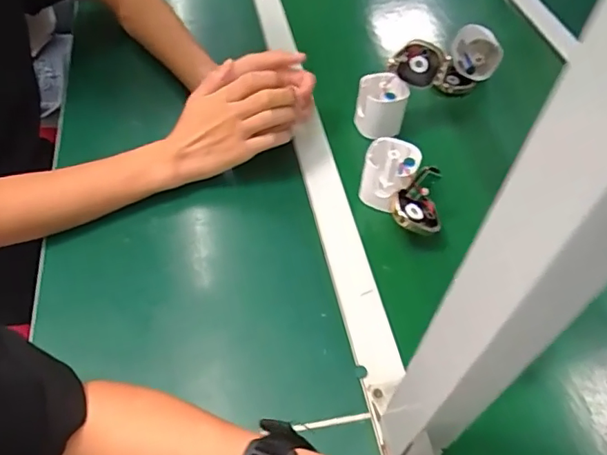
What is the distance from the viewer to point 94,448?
1.092 feet

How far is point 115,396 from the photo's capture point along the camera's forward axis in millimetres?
355

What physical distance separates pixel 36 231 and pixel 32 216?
1.8cm

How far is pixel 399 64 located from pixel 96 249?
1.361 feet

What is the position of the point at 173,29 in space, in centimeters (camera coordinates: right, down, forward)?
(-19.2, -29.3, 75.1)

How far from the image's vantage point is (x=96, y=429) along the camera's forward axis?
1.099 feet

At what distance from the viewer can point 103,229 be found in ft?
1.851

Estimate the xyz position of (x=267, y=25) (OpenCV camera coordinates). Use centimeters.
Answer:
(-6.7, -37.0, 93.7)

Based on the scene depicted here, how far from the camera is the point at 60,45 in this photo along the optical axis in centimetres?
108.1

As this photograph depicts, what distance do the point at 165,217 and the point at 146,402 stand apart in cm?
27.4

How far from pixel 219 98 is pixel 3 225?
26.4cm

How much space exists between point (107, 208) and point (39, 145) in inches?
11.58

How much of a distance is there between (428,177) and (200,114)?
0.856 feet

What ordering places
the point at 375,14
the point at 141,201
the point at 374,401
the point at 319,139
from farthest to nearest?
the point at 375,14
the point at 319,139
the point at 141,201
the point at 374,401

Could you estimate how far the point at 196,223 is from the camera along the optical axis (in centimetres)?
58.0

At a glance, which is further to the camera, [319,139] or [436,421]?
[319,139]

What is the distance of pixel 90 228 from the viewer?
0.563 meters

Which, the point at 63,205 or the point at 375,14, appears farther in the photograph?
the point at 375,14

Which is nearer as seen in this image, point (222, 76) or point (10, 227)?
point (10, 227)

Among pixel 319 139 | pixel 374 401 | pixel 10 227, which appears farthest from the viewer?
pixel 319 139

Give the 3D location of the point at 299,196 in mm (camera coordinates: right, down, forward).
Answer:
(-5, -36, 604)

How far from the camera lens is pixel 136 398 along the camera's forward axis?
35.2 cm

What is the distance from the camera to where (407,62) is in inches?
25.22
